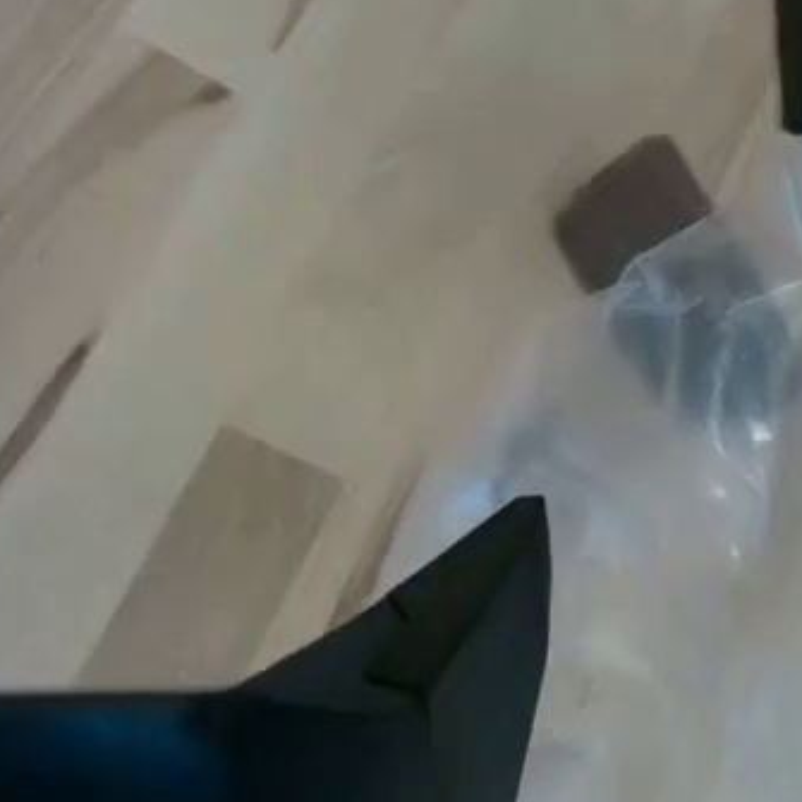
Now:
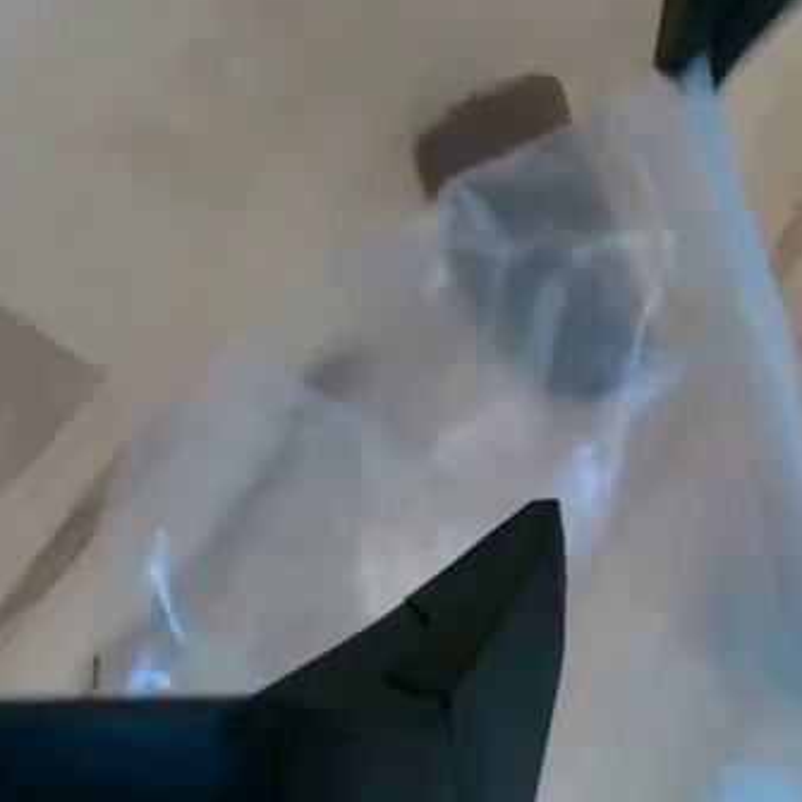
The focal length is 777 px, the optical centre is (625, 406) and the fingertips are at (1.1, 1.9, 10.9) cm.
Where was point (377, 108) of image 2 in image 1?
[518, 201]
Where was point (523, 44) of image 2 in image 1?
[634, 109]
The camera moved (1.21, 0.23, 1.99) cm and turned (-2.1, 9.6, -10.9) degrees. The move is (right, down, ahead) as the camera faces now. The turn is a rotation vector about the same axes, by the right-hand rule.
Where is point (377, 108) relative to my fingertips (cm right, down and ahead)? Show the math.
Match in image 1: (518, 201)
Lens distortion: small
Corrected for the turn = (518, 201) rotated by (2.1, -9.6, 10.9) degrees = (426, 133)
Parallax in x = 426 - 377 = 49 px
Pixels from centre = 426 - 625 = -199 px
Depth = (focal length * move right - pixels from centre * move ahead) / parallax = (777 * 1.21 - (-199) * 1.99) / 49 = (940.17 - (-396.01)) / 49 = 1336.18 / 49 = 27.3 cm
Right of the camera = (x - centre x) * depth / focal length = (377 - 625) * 27.3 / 777 = -8.7 cm
Down from the camera = (y - centre y) * depth / focal length = (108 - 406) * 27.3 / 777 = -10.5 cm
From the fingertips = (right, down, depth) - fingertips = (-8.7, -10.5, 27.3) - (1.1, 1.9, 10.9) = (-9.8, -12.4, 16.4) cm
Between the fingers? no
